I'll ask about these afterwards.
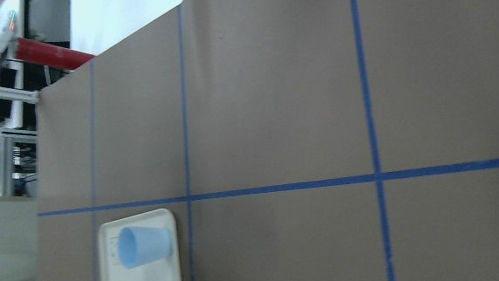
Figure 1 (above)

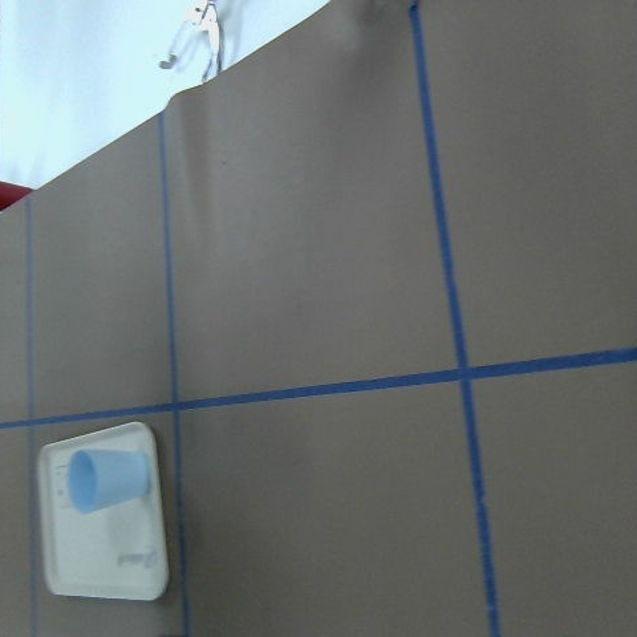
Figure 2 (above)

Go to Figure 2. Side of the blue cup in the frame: left.
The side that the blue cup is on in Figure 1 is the left.
